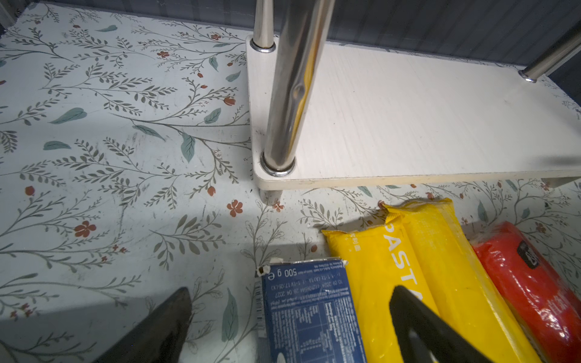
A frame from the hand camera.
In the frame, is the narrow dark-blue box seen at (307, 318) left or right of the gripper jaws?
right

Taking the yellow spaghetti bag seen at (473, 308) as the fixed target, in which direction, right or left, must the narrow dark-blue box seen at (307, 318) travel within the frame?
right

